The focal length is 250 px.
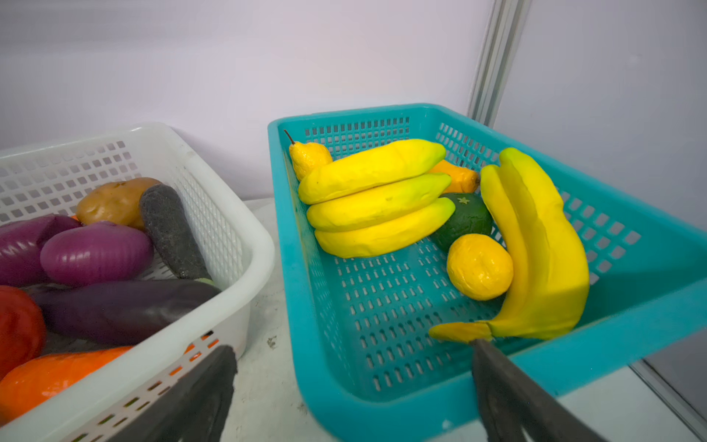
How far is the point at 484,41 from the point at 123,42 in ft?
1.535

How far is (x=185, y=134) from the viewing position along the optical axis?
35.2 centimetres

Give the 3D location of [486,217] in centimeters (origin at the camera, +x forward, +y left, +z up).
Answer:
(25.3, -14.1, -0.3)

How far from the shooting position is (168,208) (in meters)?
0.266

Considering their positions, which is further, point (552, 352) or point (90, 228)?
point (90, 228)

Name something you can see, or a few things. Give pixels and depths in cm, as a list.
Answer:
- round yellow-orange fruit (480, 266): 21.8 cm

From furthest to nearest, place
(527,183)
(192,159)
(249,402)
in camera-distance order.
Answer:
(192,159), (527,183), (249,402)

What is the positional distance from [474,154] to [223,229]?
293mm

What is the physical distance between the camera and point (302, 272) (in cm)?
13.7

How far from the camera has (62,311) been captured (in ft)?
0.604

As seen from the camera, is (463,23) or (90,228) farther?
(463,23)

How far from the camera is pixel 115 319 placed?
177mm

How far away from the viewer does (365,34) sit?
12.92 inches

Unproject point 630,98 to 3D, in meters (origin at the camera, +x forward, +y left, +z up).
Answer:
(0.228, -0.260, 0.100)

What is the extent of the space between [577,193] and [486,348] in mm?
201

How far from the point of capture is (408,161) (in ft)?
0.734

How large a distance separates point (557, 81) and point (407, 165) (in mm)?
228

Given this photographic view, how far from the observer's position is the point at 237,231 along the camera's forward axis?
172 mm
